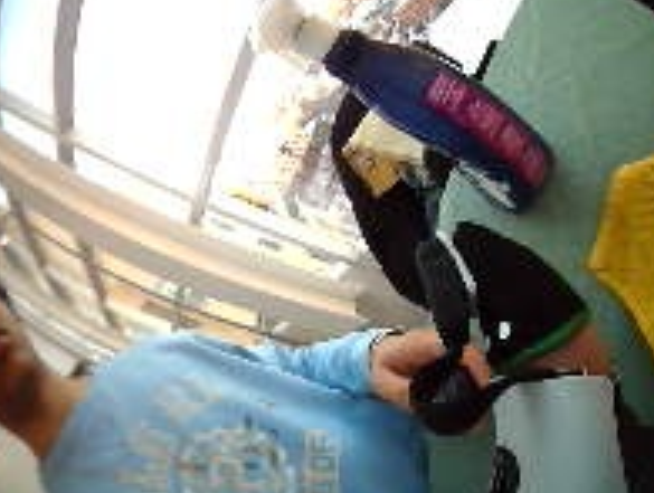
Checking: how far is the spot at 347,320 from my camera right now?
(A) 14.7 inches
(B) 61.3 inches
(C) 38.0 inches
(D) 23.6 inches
(B)
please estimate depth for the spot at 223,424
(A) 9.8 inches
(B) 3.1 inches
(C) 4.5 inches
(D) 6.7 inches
(A)
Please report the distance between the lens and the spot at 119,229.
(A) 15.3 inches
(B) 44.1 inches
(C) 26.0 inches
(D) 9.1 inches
(B)
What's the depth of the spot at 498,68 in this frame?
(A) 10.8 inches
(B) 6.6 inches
(A)
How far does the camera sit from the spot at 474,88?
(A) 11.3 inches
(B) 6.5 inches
(B)
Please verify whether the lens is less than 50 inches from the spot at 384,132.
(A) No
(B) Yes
(B)
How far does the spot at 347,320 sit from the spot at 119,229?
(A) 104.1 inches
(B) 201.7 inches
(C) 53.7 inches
(C)
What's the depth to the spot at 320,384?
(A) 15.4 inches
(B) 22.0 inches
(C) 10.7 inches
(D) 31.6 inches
(A)
